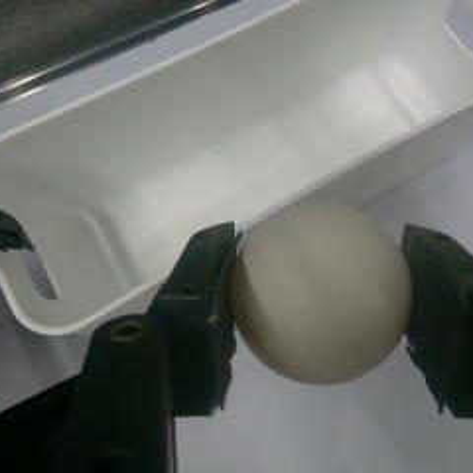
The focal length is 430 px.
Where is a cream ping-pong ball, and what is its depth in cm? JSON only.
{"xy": [320, 290], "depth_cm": 8.6}
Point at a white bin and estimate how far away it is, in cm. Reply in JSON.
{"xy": [314, 103], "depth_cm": 30.4}
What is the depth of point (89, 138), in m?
0.220
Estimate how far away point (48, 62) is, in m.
1.137
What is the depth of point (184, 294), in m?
0.075
